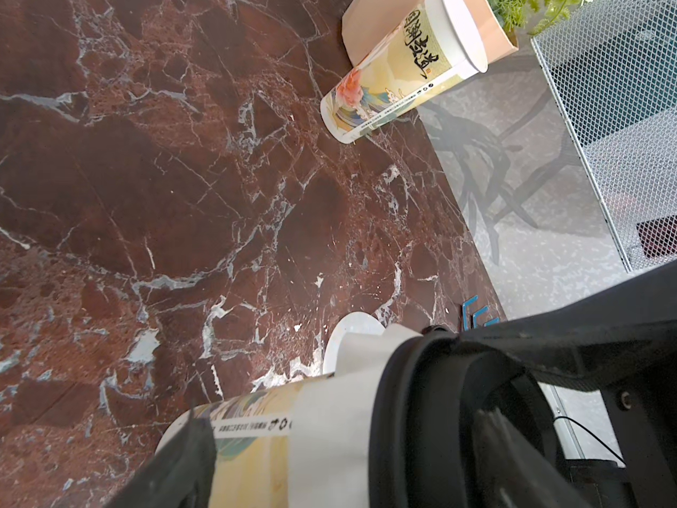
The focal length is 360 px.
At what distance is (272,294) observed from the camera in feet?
0.977

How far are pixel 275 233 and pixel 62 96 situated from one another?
168 mm

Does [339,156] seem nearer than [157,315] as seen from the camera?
No

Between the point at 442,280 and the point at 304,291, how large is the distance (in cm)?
26.9

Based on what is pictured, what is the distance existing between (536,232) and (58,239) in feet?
2.303

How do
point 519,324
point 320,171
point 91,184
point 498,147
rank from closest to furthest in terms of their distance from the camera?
1. point 519,324
2. point 91,184
3. point 320,171
4. point 498,147

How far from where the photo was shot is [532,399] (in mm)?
124

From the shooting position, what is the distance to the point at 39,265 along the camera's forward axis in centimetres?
19.3

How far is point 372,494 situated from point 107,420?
0.562ft

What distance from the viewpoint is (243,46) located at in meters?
0.351

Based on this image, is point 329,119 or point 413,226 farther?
point 413,226

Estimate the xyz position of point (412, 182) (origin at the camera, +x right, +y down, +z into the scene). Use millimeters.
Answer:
(114, -104, 543)

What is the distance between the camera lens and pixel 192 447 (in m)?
0.086

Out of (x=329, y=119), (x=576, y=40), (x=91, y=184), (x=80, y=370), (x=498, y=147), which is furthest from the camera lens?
(x=498, y=147)

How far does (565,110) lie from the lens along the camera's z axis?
48.9cm

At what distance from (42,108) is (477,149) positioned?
65.0 centimetres

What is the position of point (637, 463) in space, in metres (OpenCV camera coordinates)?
(0.114, 0.074, 0.139)

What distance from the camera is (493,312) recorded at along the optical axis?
0.628m

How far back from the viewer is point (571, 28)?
1.519 ft

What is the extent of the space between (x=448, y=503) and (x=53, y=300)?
0.208 meters

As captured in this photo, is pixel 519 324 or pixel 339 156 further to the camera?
pixel 339 156

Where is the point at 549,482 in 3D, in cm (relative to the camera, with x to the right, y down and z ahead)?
(4.0, 4.0, 7.0)

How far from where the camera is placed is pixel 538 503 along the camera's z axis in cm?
6.7
